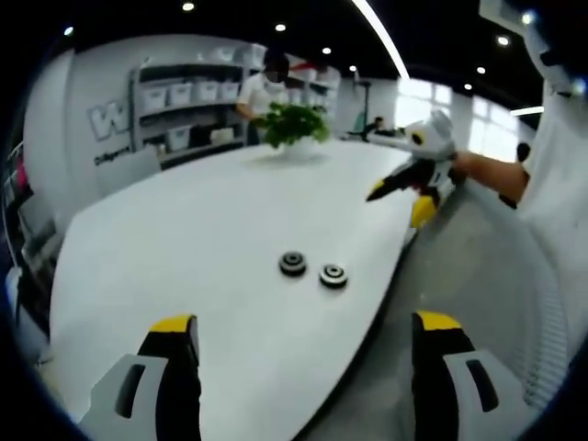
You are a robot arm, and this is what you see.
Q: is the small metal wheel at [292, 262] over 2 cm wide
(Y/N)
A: Y.
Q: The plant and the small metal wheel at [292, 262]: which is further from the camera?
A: The plant.
